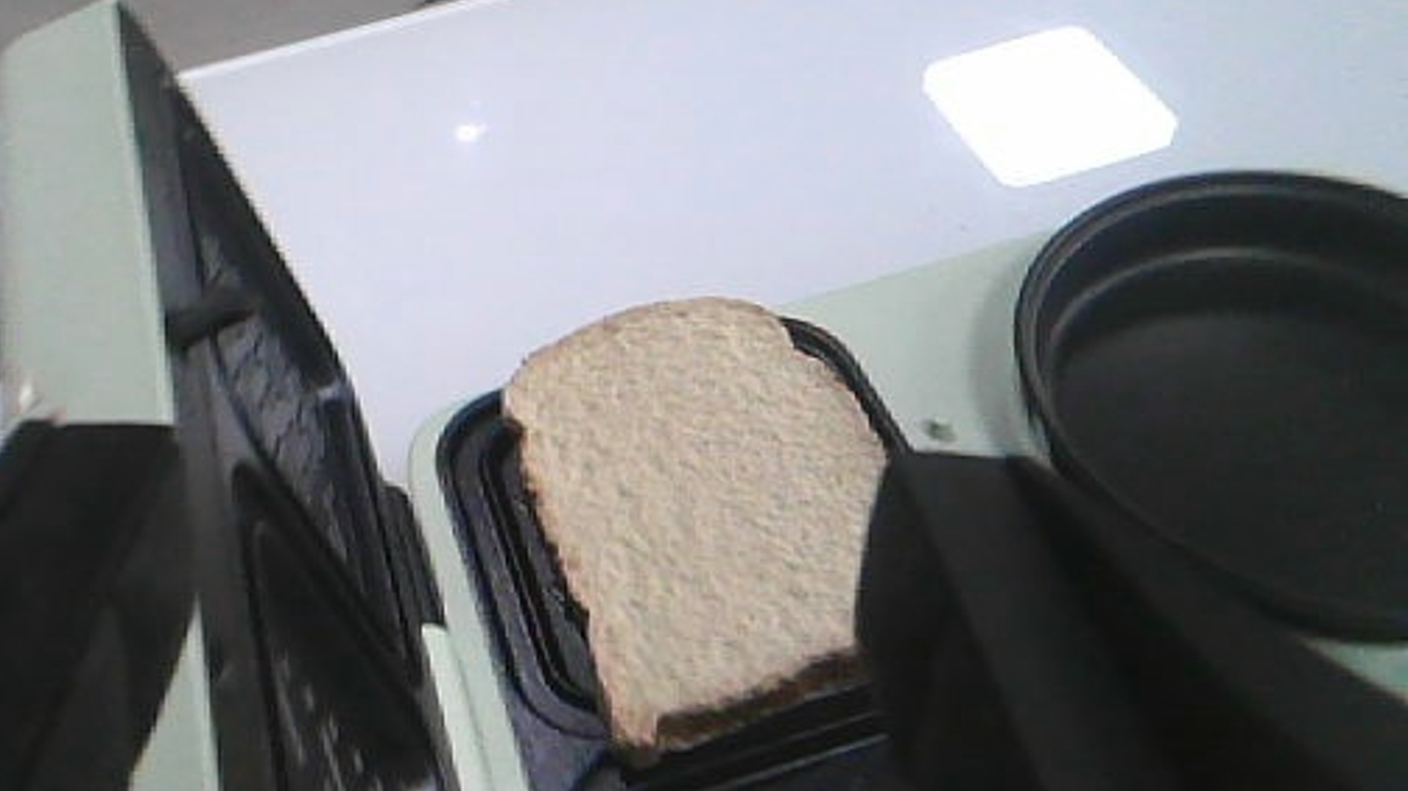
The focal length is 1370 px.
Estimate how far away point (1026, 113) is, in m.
0.61
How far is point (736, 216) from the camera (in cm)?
57.9
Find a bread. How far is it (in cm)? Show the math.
Location: (702, 462)
Opposite edges: (559, 562), (884, 450)
Span in the image = √((884 - 559)² + (562 - 450)²) = 344 px
Real span ≈ 9.7 cm
Distance from the camera = focal length · real span / span in the image = 1370 · 9.7 / 344 = 38.6 cm
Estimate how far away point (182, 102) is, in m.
0.31
